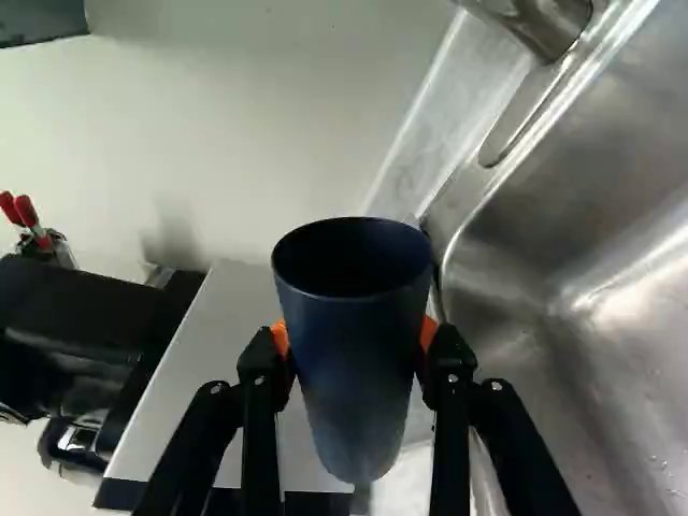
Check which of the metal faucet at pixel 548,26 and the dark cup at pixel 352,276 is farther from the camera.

The metal faucet.

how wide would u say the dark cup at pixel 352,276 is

0.061 metres.

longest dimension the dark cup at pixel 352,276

0.161 metres.

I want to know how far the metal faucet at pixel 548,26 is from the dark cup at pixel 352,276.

0.275 metres.

